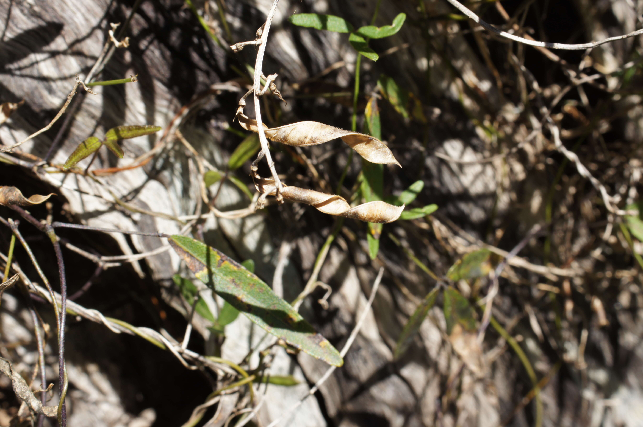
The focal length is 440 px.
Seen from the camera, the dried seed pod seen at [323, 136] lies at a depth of 77 mm.
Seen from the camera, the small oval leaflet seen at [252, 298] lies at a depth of 102 mm.
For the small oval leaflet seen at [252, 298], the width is 9 mm.
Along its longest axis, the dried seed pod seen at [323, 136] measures 30 mm.
